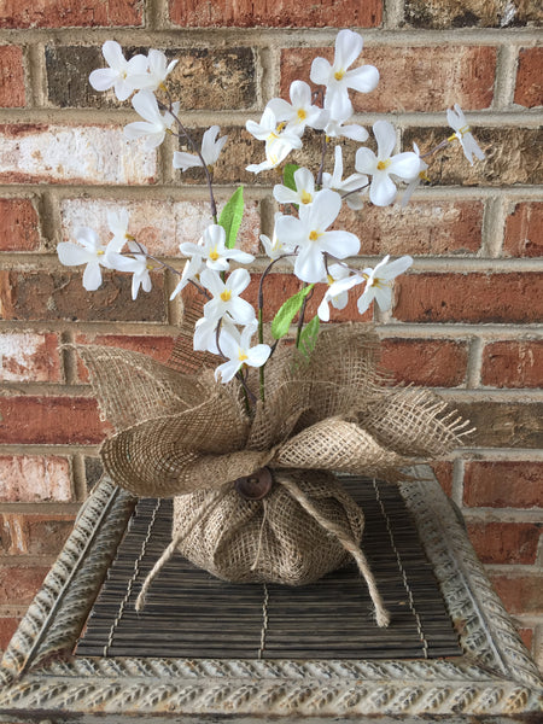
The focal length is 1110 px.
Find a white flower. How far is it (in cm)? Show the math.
Pixel: (317, 235)
Edges: (310, 281), (325, 188)
Size in pixels = sqrt((325 - 310)^2 + (281 - 188)^2) = 94 px
Actual size: about 6.4 cm
Distance = focal length * actual size / size in pixels = 1110 * 6.4 / 94 = 75.6 cm
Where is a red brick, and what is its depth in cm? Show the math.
Pixel: (414, 76)
Edges: (281, 71), (491, 81)
Size in pixels = sqrt((491 - 281)^2 + (81 - 71)^2) = 210 px
Actual size: about 20.2 cm
Distance = focal length * actual size / size in pixels = 1110 * 20.2 / 210 = 106.8 cm
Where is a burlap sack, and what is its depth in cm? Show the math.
Pixel: (275, 437)
Edges: (101, 451), (456, 444)
Size in pixels = sqrt((456 - 101)^2 + (451 - 444)^2) = 355 px
Actual size: about 27.5 cm
Distance = focal length * actual size / size in pixels = 1110 * 27.5 / 355 = 86.0 cm
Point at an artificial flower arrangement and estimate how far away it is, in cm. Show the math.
Pixel: (266, 387)
Edges: (261, 581), (343, 30)
Size in pixels = sqrt((343 - 261)^2 + (581 - 30)^2) = 557 px
Actual size: about 42.5 cm
Distance = focal length * actual size / size in pixels = 1110 * 42.5 / 557 = 84.7 cm
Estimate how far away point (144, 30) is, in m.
1.064
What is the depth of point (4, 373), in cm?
118.6
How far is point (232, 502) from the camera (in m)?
0.860
